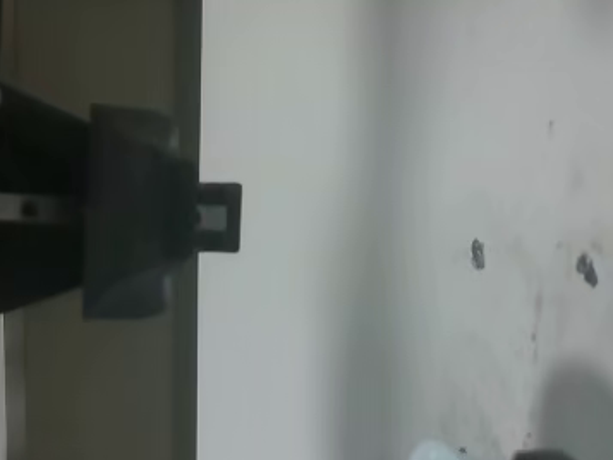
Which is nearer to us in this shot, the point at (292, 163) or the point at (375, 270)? The point at (375, 270)
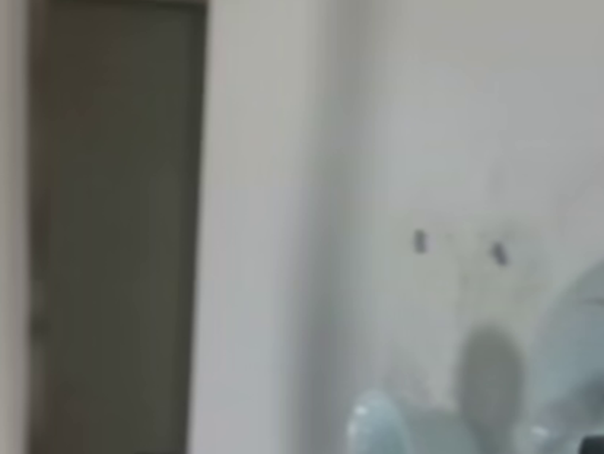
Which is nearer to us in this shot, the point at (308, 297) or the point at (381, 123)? The point at (381, 123)
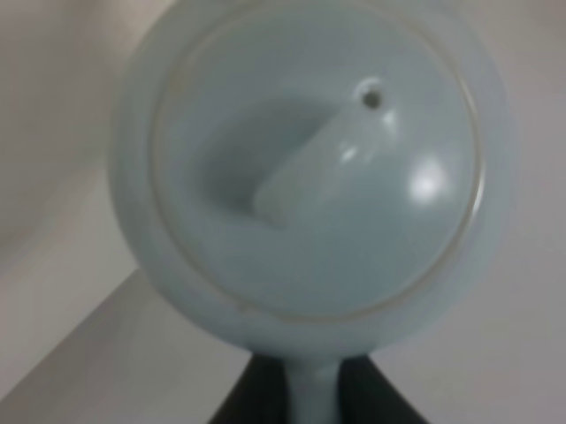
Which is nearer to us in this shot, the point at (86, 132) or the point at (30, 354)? The point at (86, 132)
